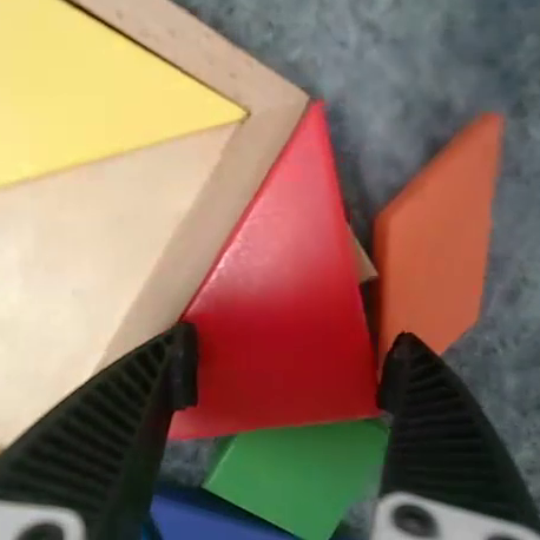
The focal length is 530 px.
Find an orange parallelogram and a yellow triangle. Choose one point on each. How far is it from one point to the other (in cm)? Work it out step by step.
Orange parallelogram: pixel (442, 239), depth ≈ 12.1 cm
Yellow triangle: pixel (19, 80), depth ≈ 10.9 cm
Offset in the image plane ≈ 9.6 cm
Depth offset = 12.1 − 10.9 = 1.2 cm
Total distance = √(offset in the image plane² + depth offset²) = √(9.6² + 1.2²) = 9.7 cm
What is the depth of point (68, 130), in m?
0.112
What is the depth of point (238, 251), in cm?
11.6
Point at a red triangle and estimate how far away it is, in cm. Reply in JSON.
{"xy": [295, 305], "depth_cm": 11.8}
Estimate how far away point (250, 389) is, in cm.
12.3
